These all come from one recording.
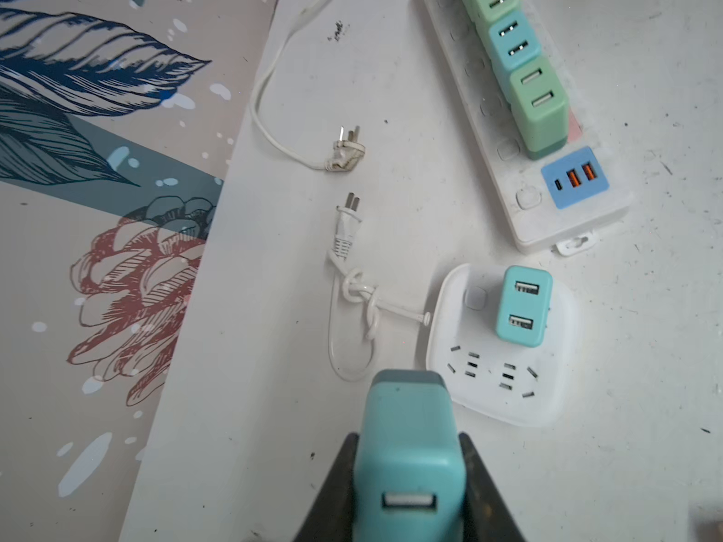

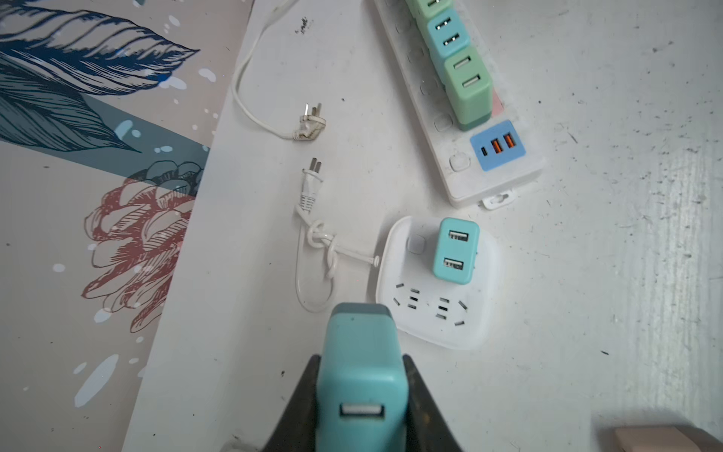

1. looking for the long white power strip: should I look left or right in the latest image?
right
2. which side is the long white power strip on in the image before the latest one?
right
